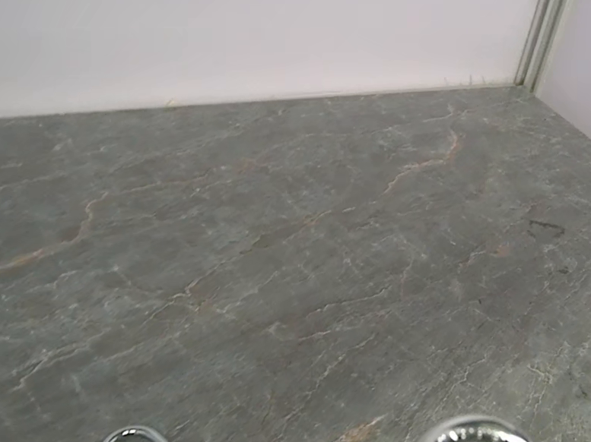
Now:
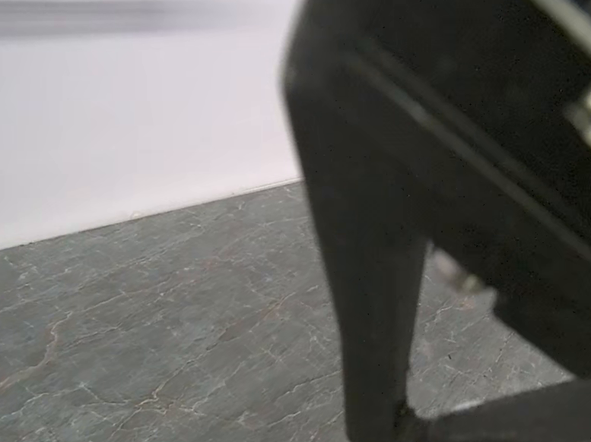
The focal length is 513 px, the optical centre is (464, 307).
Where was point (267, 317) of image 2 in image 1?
[301, 231]
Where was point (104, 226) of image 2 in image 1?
[141, 109]
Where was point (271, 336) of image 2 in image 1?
[304, 251]
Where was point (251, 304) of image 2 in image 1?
[286, 215]
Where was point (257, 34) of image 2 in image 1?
out of view
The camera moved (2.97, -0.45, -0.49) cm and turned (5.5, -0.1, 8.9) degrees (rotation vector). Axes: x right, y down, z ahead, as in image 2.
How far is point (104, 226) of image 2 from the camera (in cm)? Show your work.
Same point in image 1: (141, 109)
Lens distortion: small, but non-square pixels can throw off triangulation
Depth by eye ≈ 52.9 cm
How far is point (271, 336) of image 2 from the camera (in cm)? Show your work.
Same point in image 1: (304, 251)
Lens distortion: small
Without the rotation = (304, 251) rotated by (-5.5, 0.1, -8.9) degrees = (303, 325)
Parallax in x = 303 - 271 = 32 px
Pixels from centre = 303 - 464 = -161 px
Depth = (focal length * move right - pixels from centre * move ahead) / parallax = (513 * 2.97 - (-161) * (-0.49)) / 32 = (1523.61 - 78.89) / 32 = 1444.72 / 32 = 45.1 cm
